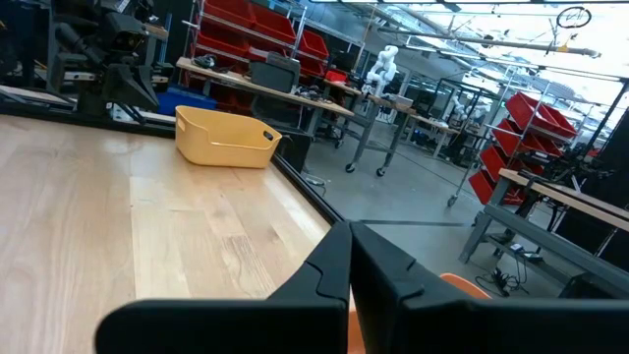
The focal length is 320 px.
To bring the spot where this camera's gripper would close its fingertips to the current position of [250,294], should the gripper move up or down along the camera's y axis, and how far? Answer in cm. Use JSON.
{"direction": "down", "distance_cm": 10.3}

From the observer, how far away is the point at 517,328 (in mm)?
35

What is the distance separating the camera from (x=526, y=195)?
2.600 metres

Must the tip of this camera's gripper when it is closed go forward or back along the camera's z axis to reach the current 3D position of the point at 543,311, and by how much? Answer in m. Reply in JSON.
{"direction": "back", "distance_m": 0.074}

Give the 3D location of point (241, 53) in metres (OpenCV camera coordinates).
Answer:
(-0.819, -1.375, 3.448)

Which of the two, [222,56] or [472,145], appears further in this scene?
[472,145]

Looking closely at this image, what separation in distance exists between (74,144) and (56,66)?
15.1 centimetres

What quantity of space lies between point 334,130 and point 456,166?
264.3cm

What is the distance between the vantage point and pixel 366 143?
384.8cm

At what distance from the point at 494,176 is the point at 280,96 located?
2523 mm

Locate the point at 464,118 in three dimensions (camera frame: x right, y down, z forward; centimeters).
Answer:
(251.6, -104.2, 537.7)

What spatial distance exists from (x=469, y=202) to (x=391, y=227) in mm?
2242

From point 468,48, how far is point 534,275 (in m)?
3.832

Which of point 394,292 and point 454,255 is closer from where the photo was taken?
point 394,292

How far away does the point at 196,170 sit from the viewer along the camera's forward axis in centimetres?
57.8

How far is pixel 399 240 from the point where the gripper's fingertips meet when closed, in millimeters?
2714

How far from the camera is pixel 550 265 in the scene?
2641mm

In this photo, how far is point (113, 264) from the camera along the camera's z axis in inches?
12.27

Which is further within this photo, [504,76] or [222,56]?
[504,76]

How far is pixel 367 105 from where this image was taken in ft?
12.927

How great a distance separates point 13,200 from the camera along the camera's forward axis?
348 millimetres

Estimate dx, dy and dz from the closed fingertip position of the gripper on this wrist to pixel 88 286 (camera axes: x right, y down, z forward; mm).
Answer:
(-213, 77, 170)

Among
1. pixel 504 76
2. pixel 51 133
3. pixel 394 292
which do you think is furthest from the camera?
pixel 504 76

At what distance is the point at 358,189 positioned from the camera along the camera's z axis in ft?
11.566

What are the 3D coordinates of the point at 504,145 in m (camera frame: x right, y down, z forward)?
(2.013, -0.371, 3.371)

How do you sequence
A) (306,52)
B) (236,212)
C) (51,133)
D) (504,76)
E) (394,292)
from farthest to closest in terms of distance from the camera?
(504,76)
(306,52)
(51,133)
(236,212)
(394,292)

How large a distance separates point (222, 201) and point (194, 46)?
329.0 cm
